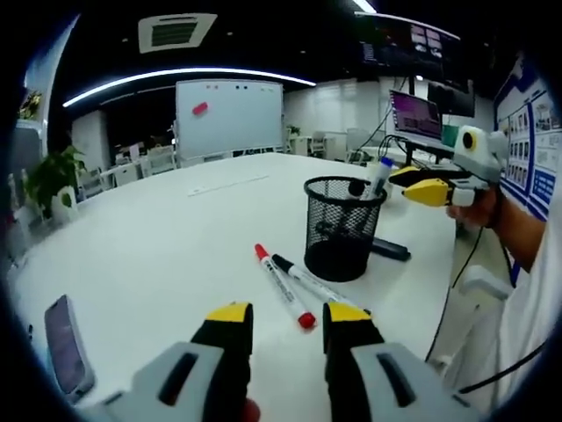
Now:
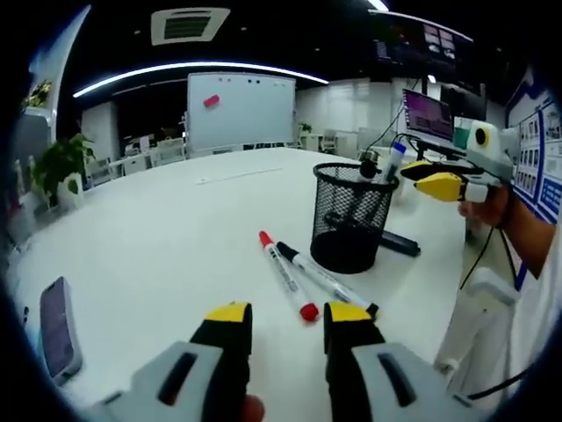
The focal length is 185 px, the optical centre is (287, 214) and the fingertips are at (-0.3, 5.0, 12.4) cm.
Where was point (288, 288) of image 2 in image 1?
[285, 298]
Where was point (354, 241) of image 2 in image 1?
[345, 250]
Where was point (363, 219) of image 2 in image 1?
[353, 229]
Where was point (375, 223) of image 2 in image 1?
[365, 232]
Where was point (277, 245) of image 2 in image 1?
[273, 258]
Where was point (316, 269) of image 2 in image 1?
[311, 279]
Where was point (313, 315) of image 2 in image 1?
[310, 322]
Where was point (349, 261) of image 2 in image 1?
[342, 269]
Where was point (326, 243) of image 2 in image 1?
[319, 253]
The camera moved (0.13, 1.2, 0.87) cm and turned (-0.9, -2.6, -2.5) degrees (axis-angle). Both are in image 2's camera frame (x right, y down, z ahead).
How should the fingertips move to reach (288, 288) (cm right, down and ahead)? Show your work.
Same point in image 1: (285, 298)
Lens distortion: small
With the camera's turn undone = (285, 298) rotated by (0.9, 2.6, 2.5) degrees = (290, 295)
Disparity in y = 295 - 288 = 7 px, too small to triangulate
Depth ≈ 15.8 cm
Right of the camera ≈ 0.1 cm
Down from the camera ≈ 6.7 cm
Offset = (right, down, depth) - fingertips = (0.1, 6.7, 15.8) - (-0.3, 5.0, 12.4) = (0.4, 1.7, 3.4) cm
Would the fingertips close on that exact spot? no
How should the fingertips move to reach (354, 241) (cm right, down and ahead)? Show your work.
Same point in image 1: (345, 250)
Lens distortion: too large to triangulate
Depth ≈ 16.6 cm
Right of the camera ≈ 6.3 cm
Down from the camera ≈ 2.6 cm
Offset = (right, down, depth) - fingertips = (6.3, 2.6, 16.6) - (-0.3, 5.0, 12.4) = (6.6, -2.4, 4.2) cm
Would the fingertips close on that exact spot? no
